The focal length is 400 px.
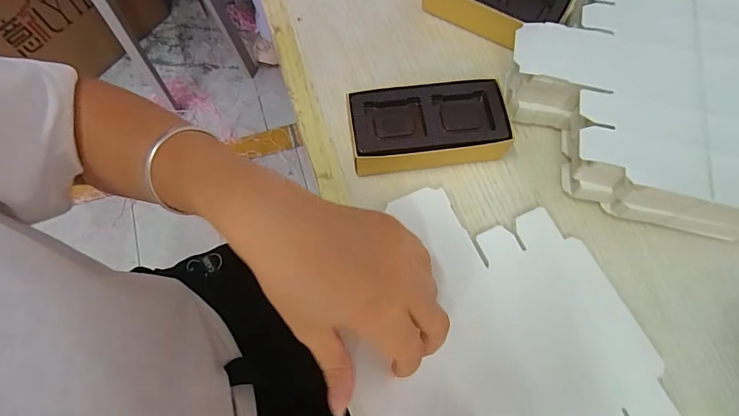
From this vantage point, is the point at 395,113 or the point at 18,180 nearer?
the point at 18,180

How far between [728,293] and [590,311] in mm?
102

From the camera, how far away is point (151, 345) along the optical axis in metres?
0.263

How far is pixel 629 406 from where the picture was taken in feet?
0.828

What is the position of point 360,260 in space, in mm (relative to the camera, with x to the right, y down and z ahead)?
(-4, 26, 199)

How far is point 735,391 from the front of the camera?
0.857ft

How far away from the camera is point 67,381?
19.4 cm

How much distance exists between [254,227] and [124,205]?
102.1 cm

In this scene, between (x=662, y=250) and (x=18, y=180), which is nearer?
(x=18, y=180)

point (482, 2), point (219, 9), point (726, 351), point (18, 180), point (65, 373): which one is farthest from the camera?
point (219, 9)

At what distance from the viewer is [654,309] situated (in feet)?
0.923

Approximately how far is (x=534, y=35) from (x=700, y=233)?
0.615 ft

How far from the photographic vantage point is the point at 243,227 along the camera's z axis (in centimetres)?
20.9

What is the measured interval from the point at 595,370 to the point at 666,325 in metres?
0.064

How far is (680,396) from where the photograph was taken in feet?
0.841

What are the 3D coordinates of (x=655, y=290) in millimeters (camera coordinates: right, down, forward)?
(201, 58, 286)

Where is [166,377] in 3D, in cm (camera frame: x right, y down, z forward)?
(-13.7, 11.5, 27.2)

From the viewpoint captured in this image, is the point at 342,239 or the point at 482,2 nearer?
the point at 342,239

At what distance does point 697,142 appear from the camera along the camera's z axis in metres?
0.270

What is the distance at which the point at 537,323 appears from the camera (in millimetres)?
274

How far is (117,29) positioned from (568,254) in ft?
3.358

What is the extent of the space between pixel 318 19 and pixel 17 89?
0.230 m

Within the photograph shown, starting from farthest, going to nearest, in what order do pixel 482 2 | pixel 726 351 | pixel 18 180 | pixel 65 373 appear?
pixel 482 2
pixel 726 351
pixel 18 180
pixel 65 373
